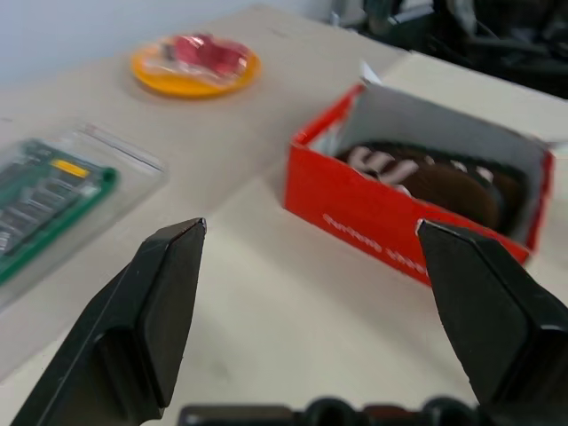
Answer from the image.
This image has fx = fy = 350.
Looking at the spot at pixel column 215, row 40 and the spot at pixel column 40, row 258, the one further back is the spot at pixel column 215, row 40.
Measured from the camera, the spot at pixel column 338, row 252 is twelve inches away.
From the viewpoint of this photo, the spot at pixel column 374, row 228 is eleven inches away.
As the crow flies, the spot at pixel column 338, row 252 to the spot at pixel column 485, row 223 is five inches.
